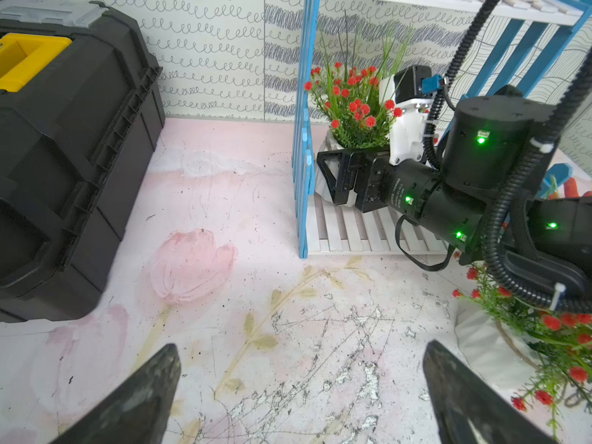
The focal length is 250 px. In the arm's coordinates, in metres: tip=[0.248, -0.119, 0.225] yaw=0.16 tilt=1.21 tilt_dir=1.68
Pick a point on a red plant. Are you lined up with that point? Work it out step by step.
Red plant: at (355, 104)
Going straight down, the gripper lands at: (277, 419)
Gap right in the picture ~ 0.057 m
Gap up in the picture ~ 0.230 m
Picture right, in the arm's axes = (cos(yaw), sin(yaw)) = (cos(0.16), sin(0.16)) = (0.987, 0.159)
Picture up, in the arm's axes = (-sin(yaw), cos(yaw)) = (-0.159, 0.987)
Move = gap right * picture right + gap up * picture up = 0.057 * (0.987, 0.159) + 0.230 * (-0.159, 0.987) = (0.020, 0.236) m
Goal = tip + move = (0.248, -0.119) + (0.020, 0.236) = (0.268, 0.117) m
Distance to move = sqrt(0.020**2 + 0.236**2) = 0.237 m
Lined up (within 0.02 m)? 0.237 >= 0.02, so no
